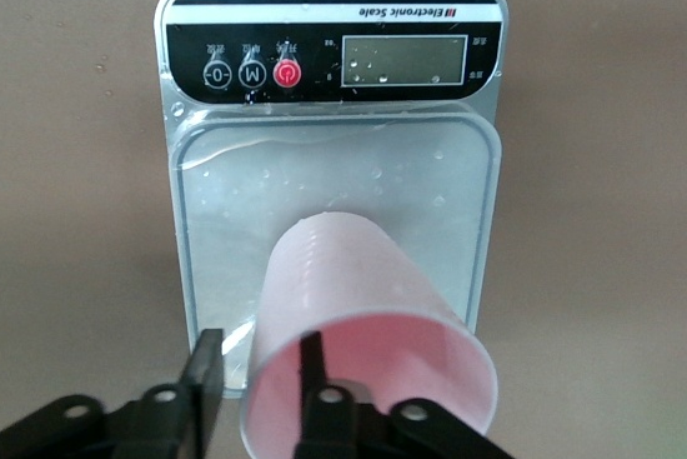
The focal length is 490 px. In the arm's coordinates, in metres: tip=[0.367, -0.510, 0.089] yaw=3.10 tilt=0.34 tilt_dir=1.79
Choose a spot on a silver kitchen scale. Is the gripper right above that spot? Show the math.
Silver kitchen scale: pixel (331, 59)
Going straight down, the gripper lands at: (260, 360)
Gap right in the image ≈ 0.036 m
Gap up in the image ≈ 0.086 m
Image right, in the arm's axes = (cos(yaw), sin(yaw)) = (cos(3.10), sin(3.10)) = (-0.999, 0.042)
Image up, in the arm's axes = (-sin(yaw), cos(yaw)) = (-0.042, -0.999)
Move = gap right · image right + gap up · image up = 0.036 · (-0.999, 0.042) + 0.086 · (-0.042, -0.999) = (-0.040, -0.084) m
Goal = tip + move = (0.367, -0.510) + (-0.040, -0.084) = (0.327, -0.594) m
Length of the move = √((-0.040)² + (-0.084)²) = 0.093 m
Lined up (within 0.02 m)? 0.093 ≥ 0.02, so no
